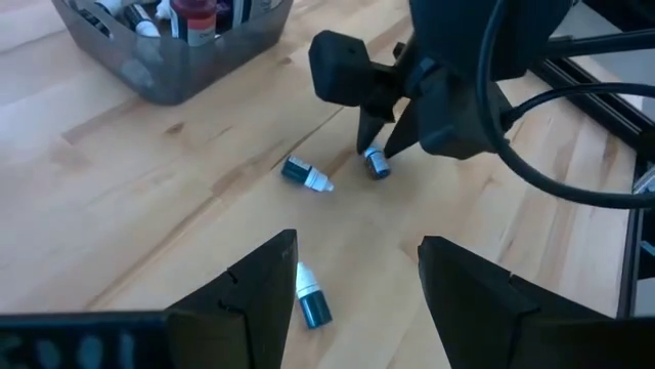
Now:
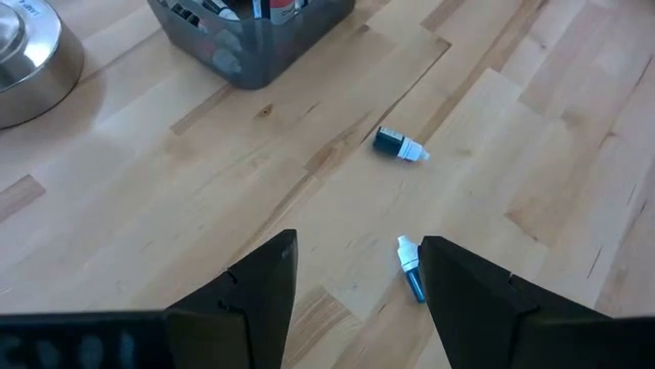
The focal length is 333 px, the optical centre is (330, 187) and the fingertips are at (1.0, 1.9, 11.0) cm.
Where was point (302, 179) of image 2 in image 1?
[206, 201]
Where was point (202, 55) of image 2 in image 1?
[110, 64]
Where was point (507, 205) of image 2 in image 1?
[400, 237]
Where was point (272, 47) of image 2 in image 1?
[189, 67]
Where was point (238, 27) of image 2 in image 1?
[156, 41]
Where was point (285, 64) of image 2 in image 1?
[201, 84]
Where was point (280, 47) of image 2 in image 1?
[197, 68]
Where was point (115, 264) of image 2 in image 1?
out of view
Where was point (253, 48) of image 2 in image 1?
[169, 65]
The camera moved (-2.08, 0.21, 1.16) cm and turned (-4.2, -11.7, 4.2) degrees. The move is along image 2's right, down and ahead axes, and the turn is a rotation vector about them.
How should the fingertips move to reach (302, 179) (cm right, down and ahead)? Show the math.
Same point in image 1: (206, 201)
Lens distortion: small
Corrected for the turn = (206, 201) rotated by (4.2, 11.7, -4.2) degrees = (279, 183)
Disparity in x = 279 − 302 = -23 px
Pixels from centre = 279 − 330 = -51 px
Depth = (focal length × move right − pixels from centre × move ahead) / disparity = (333 × (-2.08) − (-51) × 1.16) / (-23) = (-692.64 − (-59.16)) / (-23) = -633.48 / (-23) = 27.5 cm
Right of the camera = (x − centre x) × depth / focal length = (302 − 330) × 27.5 / 333 = -2.3 cm
Down from the camera = (y − centre y) × depth / focal length = (179 − 187) × 27.5 / 333 = -0.7 cm
Offset = (right, down, depth) − fingertips = (-2.3, -0.7, 27.5) − (1.0, 1.9, 11.0) = (-3.3, -2.6, 16.5) cm
If I closed now, would that point be between the fingertips? no
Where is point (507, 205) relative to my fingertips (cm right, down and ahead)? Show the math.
Same point in image 1: (400, 237)
Lens distortion: small
Corrected for the turn = (400, 237) rotated by (4.2, 11.7, -4.2) degrees = (477, 207)
Disparity in x = 477 − 507 = -30 px
Pixels from centre = 477 − 330 = 147 px
Depth = (focal length × move right − pixels from centre × move ahead) / disparity = (333 × (-2.08) − 147 × 1.16) / (-30) = (-692.64 − 170.52) / (-30) = -863.16 / (-30) = 28.8 cm
Right of the camera = (x − centre x) × depth / focal length = (507 − 330) × 28.8 / 333 = 15.3 cm
Down from the camera = (y − centre y) × depth / focal length = (205 − 187) × 28.8 / 333 = 1.6 cm
Offset = (right, down, depth) − fingertips = (15.3, 1.6, 28.8) − (1.0, 1.9, 11.0) = (14.3, -0.3, 17.8) cm
If I closed now, would that point be between the fingertips? no
